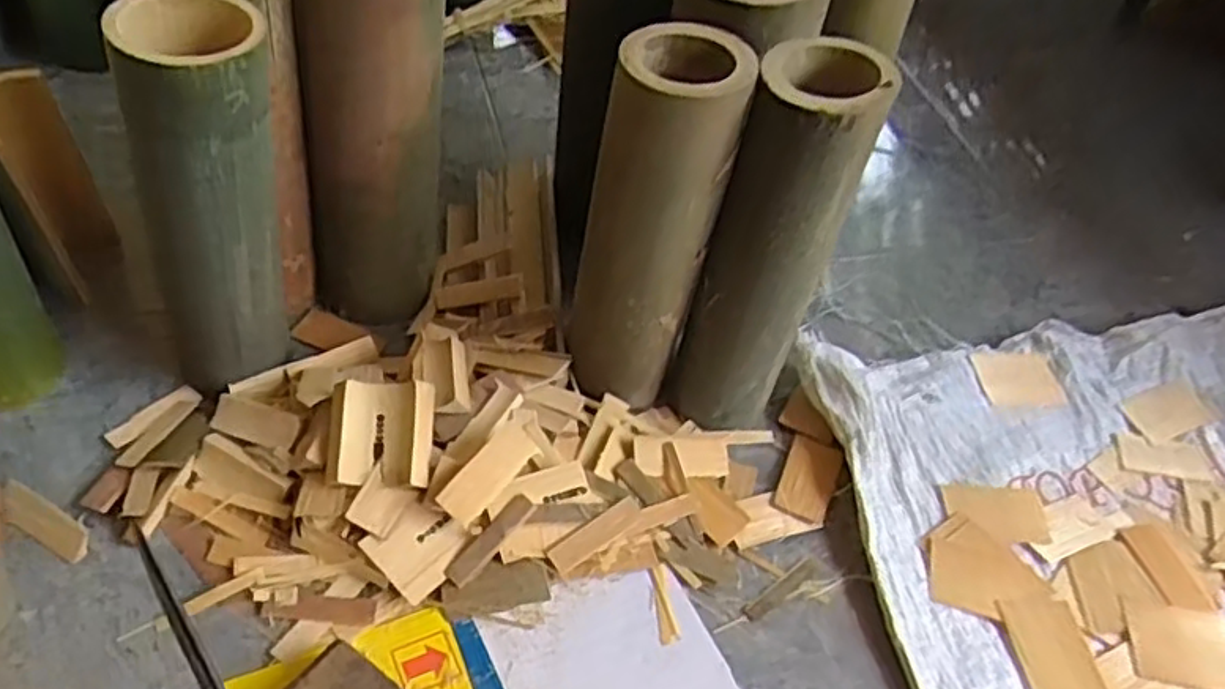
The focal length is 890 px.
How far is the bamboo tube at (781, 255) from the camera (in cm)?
61.5
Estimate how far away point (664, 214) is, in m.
0.565
